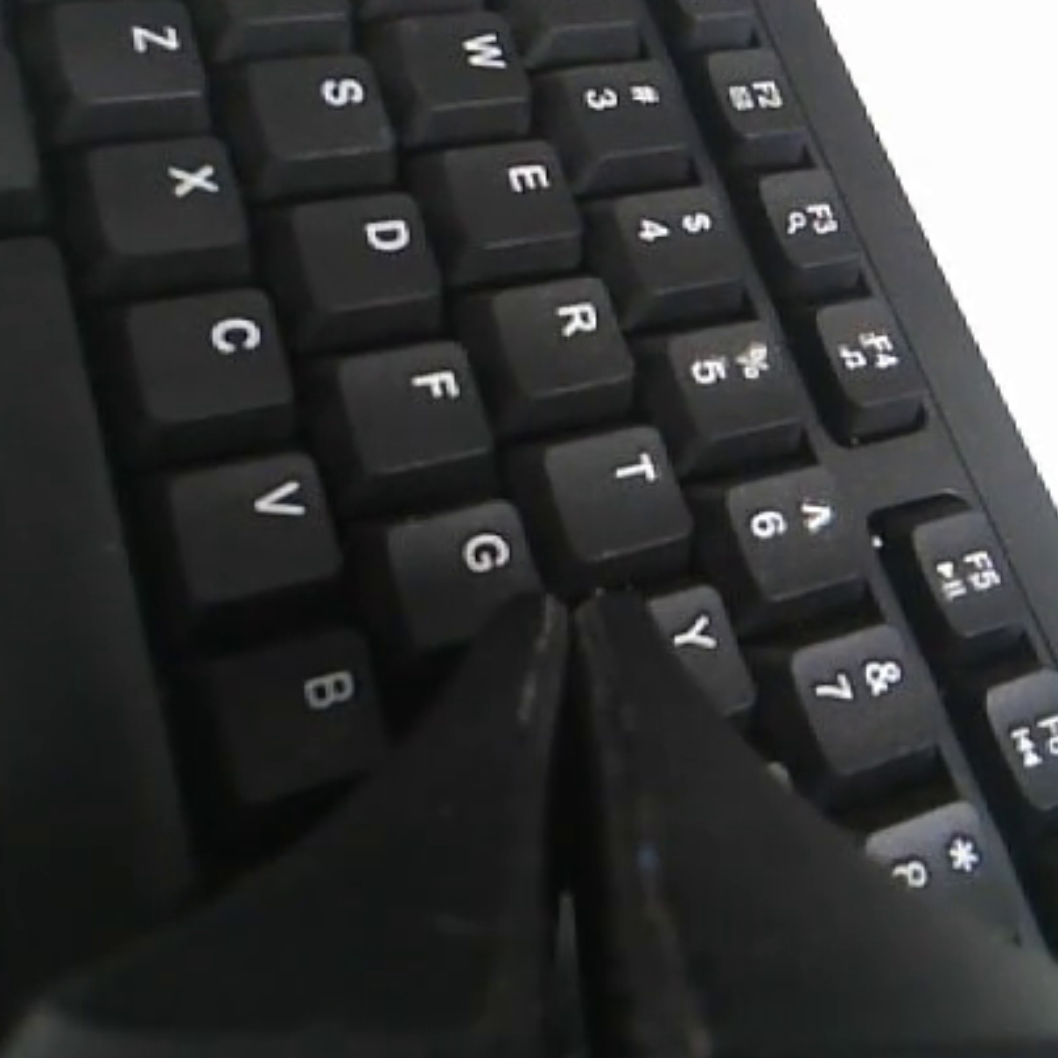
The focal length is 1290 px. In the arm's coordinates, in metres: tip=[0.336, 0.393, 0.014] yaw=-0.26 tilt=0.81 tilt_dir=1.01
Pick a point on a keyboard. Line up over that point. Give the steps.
Keyboard: pixel (287, 242)
Going straight down, the gripper lands at: (554, 761)
Error right in the image ~ -0.029 m
Error up in the image ~ 0.052 m
Image right, in the arm's axes = (cos(yaw), sin(yaw)) = (cos(-0.26), sin(-0.26)) = (0.966, -0.257)
Image up, in the arm's axes = (-sin(yaw), cos(yaw)) = (0.257, 0.966)
Move = error right * image right + error up * image up = -0.029 * (0.966, -0.257) + 0.052 * (0.257, 0.966) = (-0.015, 0.058) m
Target = tip + move = (0.336, 0.393) + (-0.015, 0.058) = (0.321, 0.451) m
Distance to move = sqrt((-0.015)**2 + 0.058**2) = 0.060 m
Lined up before moving (within 0.02 m)? 0.060 >= 0.02, so no
